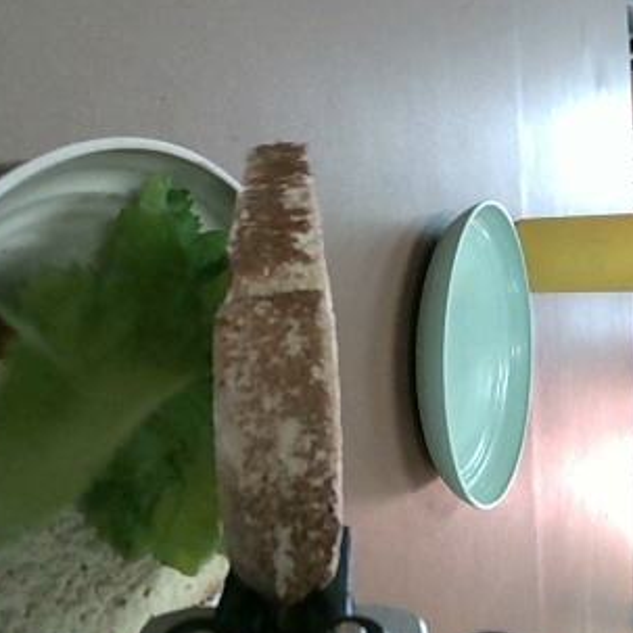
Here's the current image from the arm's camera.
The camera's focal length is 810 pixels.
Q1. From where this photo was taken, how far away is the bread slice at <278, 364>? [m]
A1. 0.131 meters

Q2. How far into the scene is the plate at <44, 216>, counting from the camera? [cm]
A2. 21.4 centimeters

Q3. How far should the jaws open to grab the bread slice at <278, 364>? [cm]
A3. 2.0 centimeters

